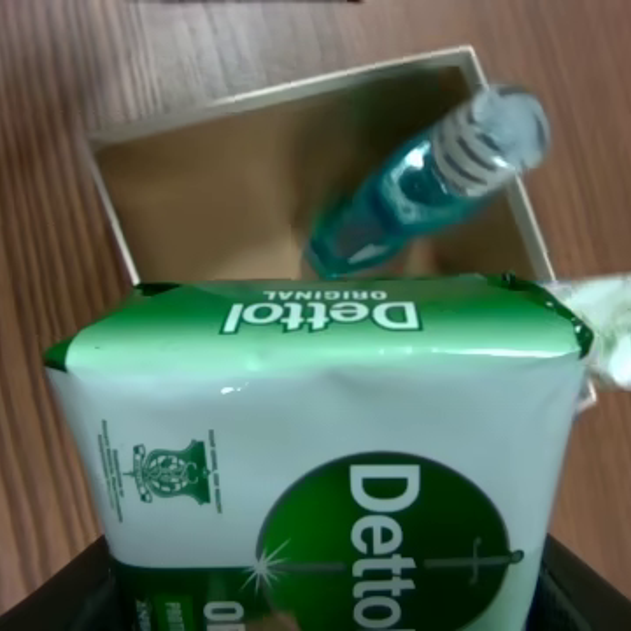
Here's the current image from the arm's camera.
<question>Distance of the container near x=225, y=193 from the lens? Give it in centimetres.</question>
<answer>Around 33 centimetres.</answer>
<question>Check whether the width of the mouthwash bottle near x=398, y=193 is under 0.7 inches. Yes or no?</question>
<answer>no</answer>
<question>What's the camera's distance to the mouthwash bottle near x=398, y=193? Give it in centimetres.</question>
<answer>Around 22 centimetres.</answer>
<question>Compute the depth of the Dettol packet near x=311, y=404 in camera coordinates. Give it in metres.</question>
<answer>Roughly 0.06 metres from the viewpoint.</answer>
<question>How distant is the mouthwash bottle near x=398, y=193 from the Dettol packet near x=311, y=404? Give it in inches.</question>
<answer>The distance is about 7 inches.</answer>
